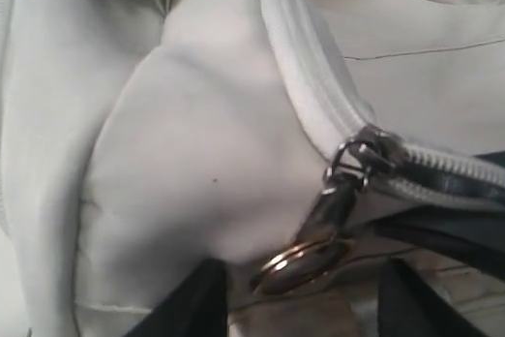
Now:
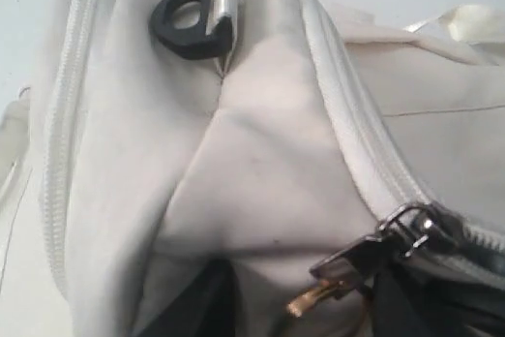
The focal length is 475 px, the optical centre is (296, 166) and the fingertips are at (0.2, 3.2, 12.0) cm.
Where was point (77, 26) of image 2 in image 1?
out of view
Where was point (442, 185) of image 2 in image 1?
[413, 123]
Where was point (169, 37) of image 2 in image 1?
out of view
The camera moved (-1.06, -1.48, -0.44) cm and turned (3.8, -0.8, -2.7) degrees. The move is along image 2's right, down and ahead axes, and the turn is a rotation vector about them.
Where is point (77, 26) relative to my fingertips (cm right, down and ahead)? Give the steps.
Same point in image 1: out of view, so can't triangulate
Depth ≈ 14.9 cm
Right of the camera = (x - centre x) * depth / focal length = (77 - 296) * 14.9 / 475 = -6.9 cm
Down from the camera = (y - centre y) * depth / focal length = (26 - 166) * 14.9 / 475 = -4.4 cm
Offset = (right, down, depth) - fingertips = (-6.9, -4.4, 14.9) - (0.2, 3.2, 12.0) = (-7.1, -7.6, 2.9) cm
Would the fingertips close on that exact spot? no
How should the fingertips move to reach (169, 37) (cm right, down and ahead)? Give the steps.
Same point in image 1: out of view, so can't triangulate
Depth ≈ 15.2 cm
Right of the camera = (x - centre x) * depth / focal length = (169 - 296) * 15.2 / 475 = -4.1 cm
Down from the camera = (y - centre y) * depth / focal length = (37 - 166) * 15.2 / 475 = -4.1 cm
Offset = (right, down, depth) - fingertips = (-4.1, -4.1, 15.2) - (0.2, 3.2, 12.0) = (-4.3, -7.3, 3.2) cm
Would the fingertips close on that exact spot? no
